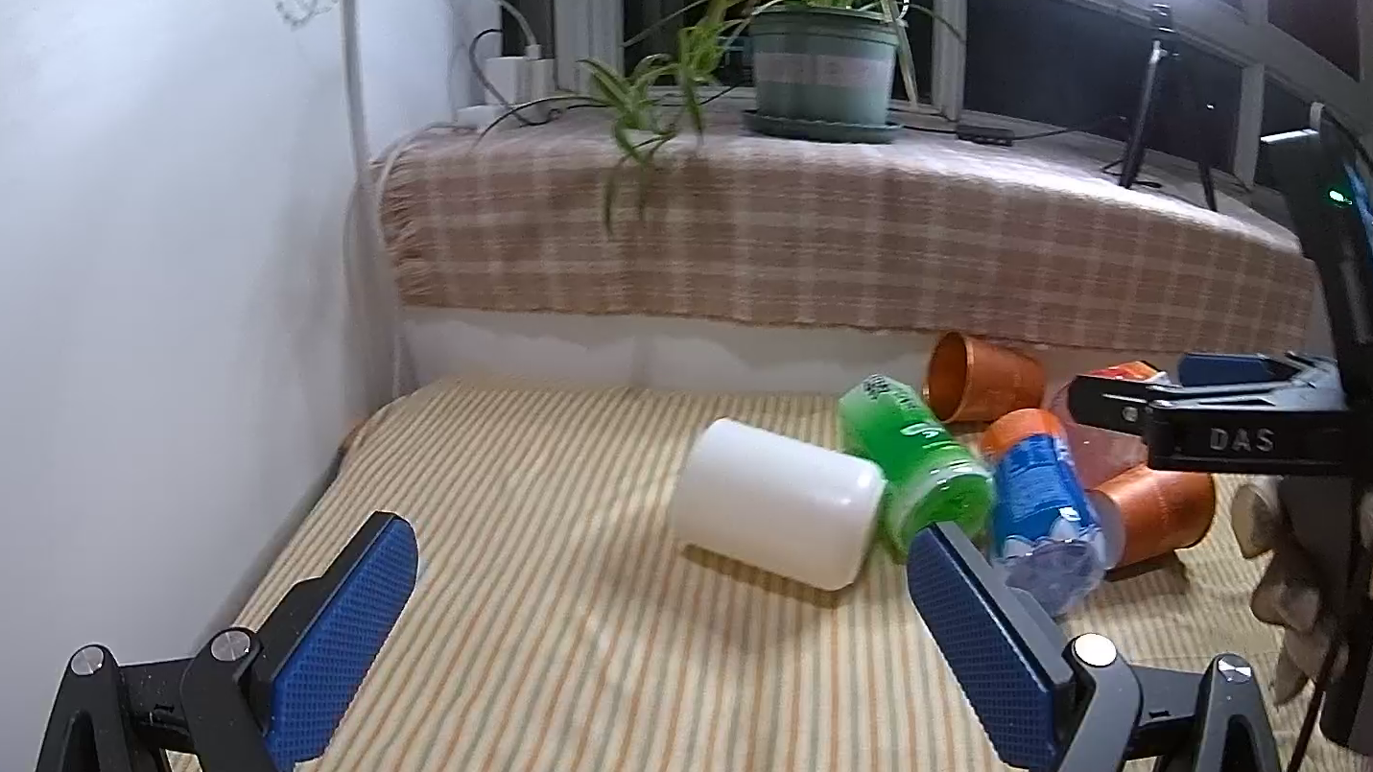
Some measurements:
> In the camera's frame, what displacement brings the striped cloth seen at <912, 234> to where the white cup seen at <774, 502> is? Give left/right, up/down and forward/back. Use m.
left: 0.131, then down: 0.161, then back: 0.121
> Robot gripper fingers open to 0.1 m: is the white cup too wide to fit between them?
No.
